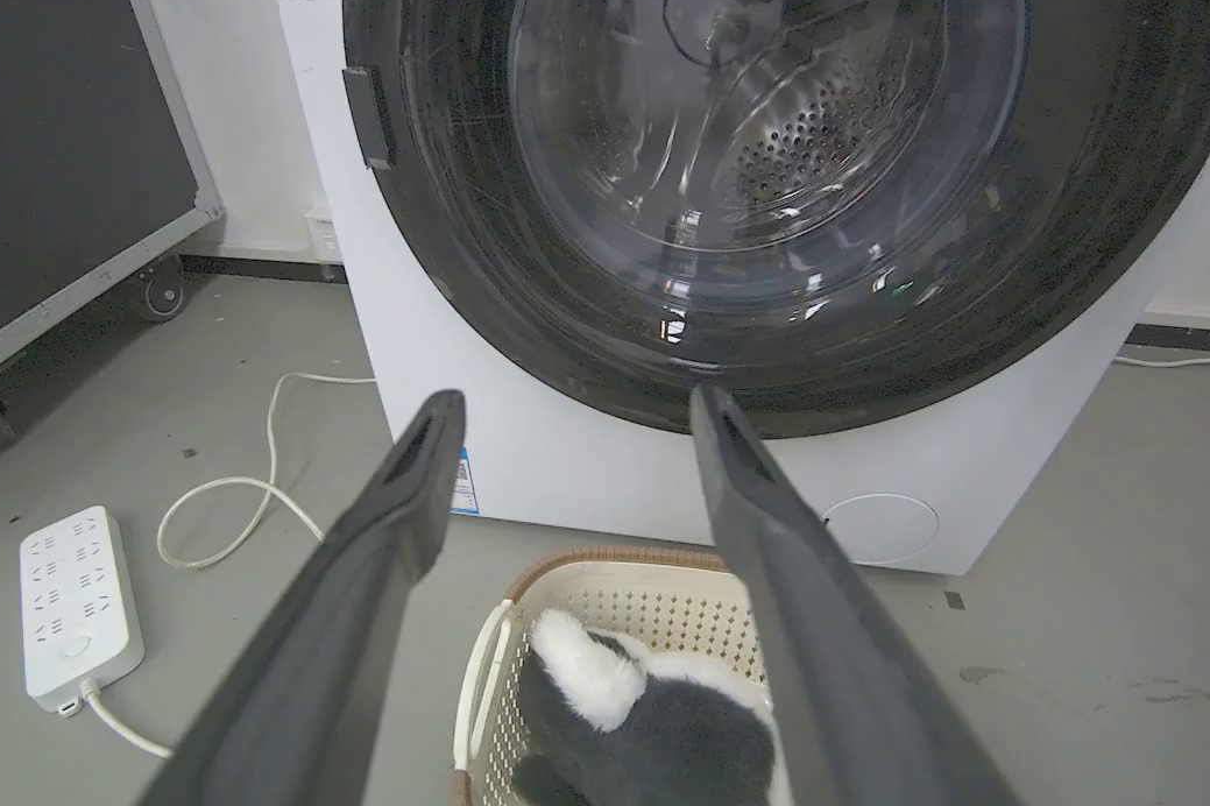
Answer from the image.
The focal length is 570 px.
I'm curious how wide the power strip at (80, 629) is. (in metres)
Roughly 0.110 metres.
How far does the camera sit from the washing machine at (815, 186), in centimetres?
Roughly 41.2 centimetres from the viewpoint.
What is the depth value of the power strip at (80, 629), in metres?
Looks like 0.547 metres.
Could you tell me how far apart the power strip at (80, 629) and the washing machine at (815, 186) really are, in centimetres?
The distance is about 79.1 centimetres.
